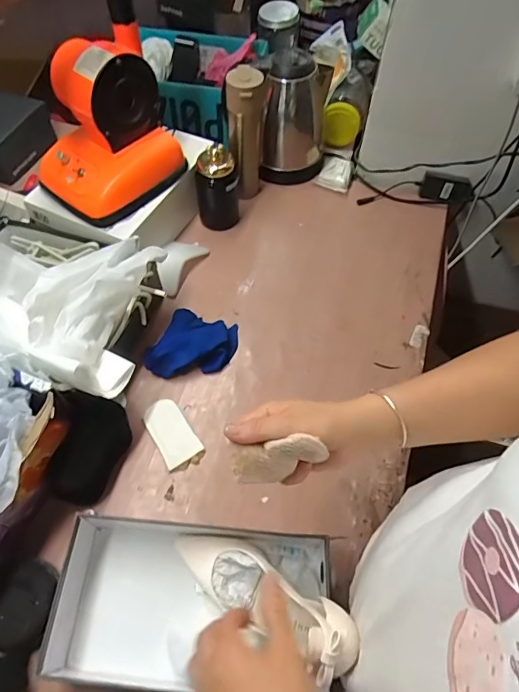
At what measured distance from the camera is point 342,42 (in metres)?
0.97

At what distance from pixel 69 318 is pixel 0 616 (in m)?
0.36

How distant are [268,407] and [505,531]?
0.22 m

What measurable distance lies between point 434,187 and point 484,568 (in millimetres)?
817

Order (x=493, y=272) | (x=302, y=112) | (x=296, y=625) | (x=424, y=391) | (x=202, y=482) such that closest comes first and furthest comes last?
(x=424, y=391)
(x=296, y=625)
(x=202, y=482)
(x=302, y=112)
(x=493, y=272)

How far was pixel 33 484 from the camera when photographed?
1.794 ft

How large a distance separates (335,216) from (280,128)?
0.21 m

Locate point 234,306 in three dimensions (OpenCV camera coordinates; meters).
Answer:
(-0.045, -0.070, 0.780)

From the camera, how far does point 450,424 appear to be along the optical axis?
1.325 feet

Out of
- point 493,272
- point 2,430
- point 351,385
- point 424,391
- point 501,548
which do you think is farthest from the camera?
point 493,272

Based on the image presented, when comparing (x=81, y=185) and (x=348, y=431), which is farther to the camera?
(x=81, y=185)

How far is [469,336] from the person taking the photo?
1.17 meters

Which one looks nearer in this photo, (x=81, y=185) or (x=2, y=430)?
(x=2, y=430)

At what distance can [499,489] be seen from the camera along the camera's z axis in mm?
264

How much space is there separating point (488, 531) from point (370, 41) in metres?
1.04

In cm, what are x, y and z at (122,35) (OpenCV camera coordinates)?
(-19.4, -43.8, 60.8)

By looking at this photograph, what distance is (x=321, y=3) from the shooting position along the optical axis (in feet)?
3.36

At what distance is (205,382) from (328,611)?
0.37 meters

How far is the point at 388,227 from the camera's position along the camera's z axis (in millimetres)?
869

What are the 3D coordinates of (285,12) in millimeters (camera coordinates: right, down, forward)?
(56, -732, 961)

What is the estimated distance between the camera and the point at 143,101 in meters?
0.69

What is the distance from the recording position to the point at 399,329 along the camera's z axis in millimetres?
761
